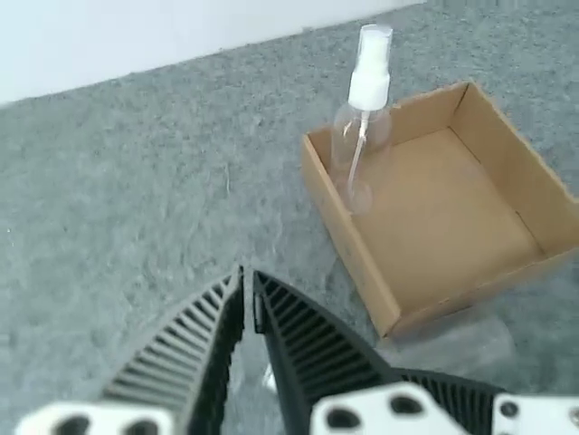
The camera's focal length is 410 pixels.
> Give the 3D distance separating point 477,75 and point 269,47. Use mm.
216
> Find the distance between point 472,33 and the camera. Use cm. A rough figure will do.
44
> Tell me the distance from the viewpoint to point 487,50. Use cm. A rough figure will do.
42
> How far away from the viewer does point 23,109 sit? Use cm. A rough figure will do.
41
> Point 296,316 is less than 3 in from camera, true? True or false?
False.
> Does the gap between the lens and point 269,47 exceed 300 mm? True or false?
True.
